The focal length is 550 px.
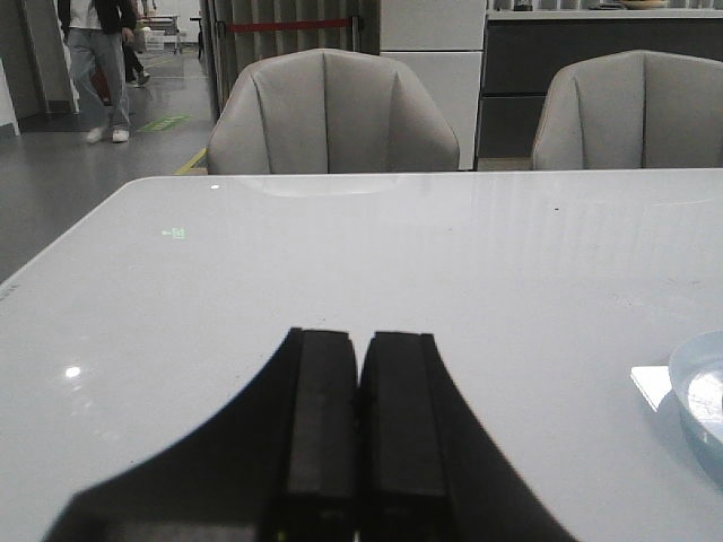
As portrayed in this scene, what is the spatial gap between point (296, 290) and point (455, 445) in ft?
1.508

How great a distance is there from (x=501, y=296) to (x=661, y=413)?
0.176 m

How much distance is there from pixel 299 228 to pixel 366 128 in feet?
1.667

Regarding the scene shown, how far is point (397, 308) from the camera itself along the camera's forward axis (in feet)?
1.645

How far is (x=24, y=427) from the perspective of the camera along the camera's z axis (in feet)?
1.196

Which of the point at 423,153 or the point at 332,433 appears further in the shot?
the point at 423,153

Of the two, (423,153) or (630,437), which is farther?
(423,153)

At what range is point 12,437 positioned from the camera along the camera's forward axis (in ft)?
1.168

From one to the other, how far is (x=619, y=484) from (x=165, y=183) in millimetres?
736

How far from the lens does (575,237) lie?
0.651 metres

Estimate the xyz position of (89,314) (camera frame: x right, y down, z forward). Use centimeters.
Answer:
(-24.3, 6.1, 49.7)

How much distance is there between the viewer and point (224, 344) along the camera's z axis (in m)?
0.450

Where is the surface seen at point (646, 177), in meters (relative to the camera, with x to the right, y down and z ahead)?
(0.439, -0.105, 0.863)

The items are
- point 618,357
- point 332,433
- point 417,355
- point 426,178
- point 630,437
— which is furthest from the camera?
point 426,178

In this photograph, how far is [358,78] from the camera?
1.129 meters

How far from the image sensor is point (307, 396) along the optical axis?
91 mm

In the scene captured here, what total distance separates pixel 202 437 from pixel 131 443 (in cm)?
31.5

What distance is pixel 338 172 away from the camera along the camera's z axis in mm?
1162

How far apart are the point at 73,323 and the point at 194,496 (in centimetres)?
47.9

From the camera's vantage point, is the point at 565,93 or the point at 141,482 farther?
the point at 565,93

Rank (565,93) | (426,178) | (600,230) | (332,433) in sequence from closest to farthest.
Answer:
(332,433)
(600,230)
(426,178)
(565,93)

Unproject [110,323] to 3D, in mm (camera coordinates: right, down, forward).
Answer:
(-218, 67, 482)

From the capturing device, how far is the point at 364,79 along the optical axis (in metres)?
1.127
